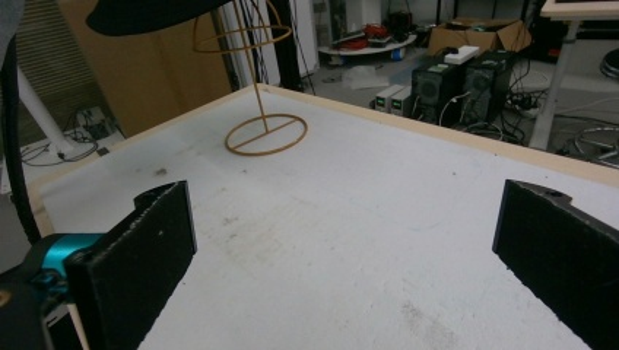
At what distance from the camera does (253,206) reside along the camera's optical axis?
44.0 centimetres

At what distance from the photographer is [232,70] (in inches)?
88.20

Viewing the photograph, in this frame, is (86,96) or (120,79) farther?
(86,96)

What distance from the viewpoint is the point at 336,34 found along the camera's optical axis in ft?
10.653

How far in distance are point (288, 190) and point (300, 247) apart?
111mm

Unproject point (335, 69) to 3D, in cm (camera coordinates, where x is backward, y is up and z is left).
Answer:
(-308.6, 102.5, -25.2)

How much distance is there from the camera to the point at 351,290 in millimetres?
311

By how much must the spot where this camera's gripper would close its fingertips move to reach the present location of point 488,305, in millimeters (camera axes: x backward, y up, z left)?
(-168, -110, -150)

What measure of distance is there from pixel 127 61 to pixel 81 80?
3.278ft

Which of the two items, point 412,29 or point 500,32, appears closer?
point 500,32

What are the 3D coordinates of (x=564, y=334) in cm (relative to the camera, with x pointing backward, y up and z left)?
(-25.4, -12.9, -20.5)

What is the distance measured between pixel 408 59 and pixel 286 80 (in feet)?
6.059

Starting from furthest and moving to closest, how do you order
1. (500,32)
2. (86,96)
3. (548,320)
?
(86,96) > (500,32) > (548,320)

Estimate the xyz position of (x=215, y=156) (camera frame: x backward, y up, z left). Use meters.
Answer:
(-0.568, 0.032, 0.168)

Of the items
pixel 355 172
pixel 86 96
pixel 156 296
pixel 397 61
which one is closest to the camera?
pixel 156 296

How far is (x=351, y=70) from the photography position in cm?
294.6

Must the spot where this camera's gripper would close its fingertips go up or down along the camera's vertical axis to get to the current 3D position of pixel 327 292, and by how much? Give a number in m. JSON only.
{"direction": "down", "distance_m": 0.110}

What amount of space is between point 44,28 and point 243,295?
2810 mm

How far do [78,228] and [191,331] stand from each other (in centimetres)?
28.2

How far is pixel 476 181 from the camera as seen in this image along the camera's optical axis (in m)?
0.417

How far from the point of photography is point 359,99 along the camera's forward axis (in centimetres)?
242.7

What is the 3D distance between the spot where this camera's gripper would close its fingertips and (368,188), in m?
0.333

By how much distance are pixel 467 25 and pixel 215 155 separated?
8.393ft

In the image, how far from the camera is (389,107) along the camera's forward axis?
1882mm

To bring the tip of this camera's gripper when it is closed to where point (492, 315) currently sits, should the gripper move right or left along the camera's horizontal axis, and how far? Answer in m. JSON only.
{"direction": "right", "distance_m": 0.150}

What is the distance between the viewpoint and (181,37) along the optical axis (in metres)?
1.845

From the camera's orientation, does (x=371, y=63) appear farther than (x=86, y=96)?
Yes
